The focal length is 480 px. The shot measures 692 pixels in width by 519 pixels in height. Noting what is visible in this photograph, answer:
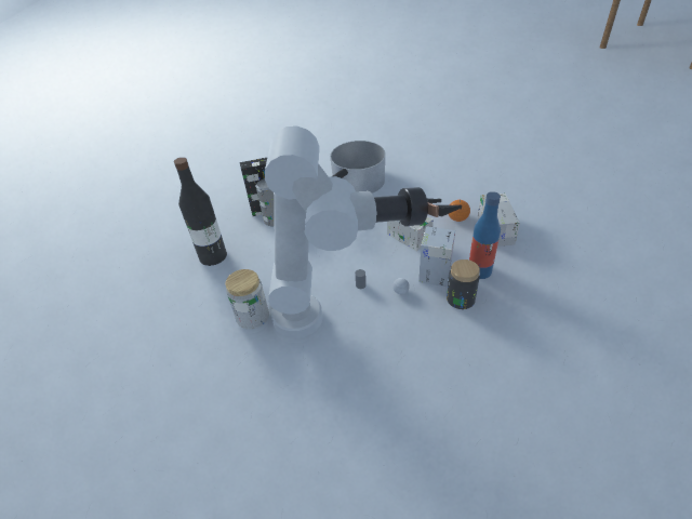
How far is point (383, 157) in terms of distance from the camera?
4.893ft

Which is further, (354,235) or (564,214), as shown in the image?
(564,214)

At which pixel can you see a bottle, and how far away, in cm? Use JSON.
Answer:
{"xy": [199, 217], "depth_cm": 117.2}

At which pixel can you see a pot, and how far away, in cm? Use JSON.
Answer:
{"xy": [359, 159], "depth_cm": 156.7}

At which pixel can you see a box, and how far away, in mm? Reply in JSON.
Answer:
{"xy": [436, 256], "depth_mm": 1114}

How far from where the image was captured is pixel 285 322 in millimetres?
1075

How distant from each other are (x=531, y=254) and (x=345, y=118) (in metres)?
0.94

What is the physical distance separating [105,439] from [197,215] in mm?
525

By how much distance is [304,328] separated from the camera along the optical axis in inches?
41.89

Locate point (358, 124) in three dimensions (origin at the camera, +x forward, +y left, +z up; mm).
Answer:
(1798, -47, 506)

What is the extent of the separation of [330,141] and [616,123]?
3.329ft

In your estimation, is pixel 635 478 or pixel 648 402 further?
pixel 648 402

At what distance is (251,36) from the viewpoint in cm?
259.8

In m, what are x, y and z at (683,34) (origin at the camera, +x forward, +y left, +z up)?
(2.249, -1.589, 1.060)

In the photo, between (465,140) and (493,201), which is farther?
(465,140)

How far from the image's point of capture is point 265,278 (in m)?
1.23

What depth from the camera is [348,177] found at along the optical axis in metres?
1.43

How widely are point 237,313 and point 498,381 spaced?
22.79 inches

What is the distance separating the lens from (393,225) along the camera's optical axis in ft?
4.22

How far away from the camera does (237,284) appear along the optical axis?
1.04 m
